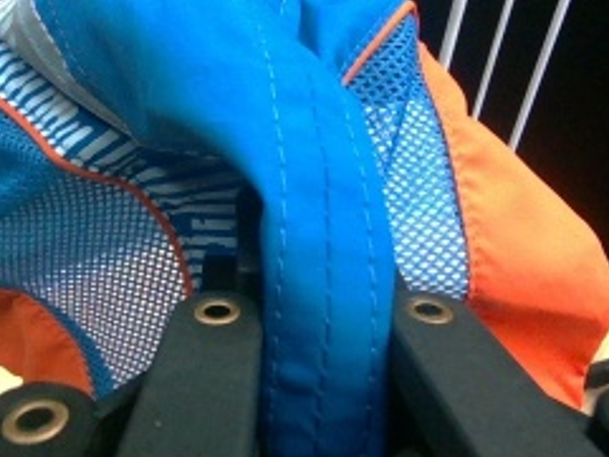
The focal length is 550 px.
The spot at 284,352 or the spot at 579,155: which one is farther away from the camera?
the spot at 579,155
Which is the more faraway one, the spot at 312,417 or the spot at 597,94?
the spot at 597,94
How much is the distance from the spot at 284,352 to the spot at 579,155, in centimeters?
136.0cm
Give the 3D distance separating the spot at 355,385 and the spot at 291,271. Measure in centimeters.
1.7cm
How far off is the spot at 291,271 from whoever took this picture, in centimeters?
7.3cm
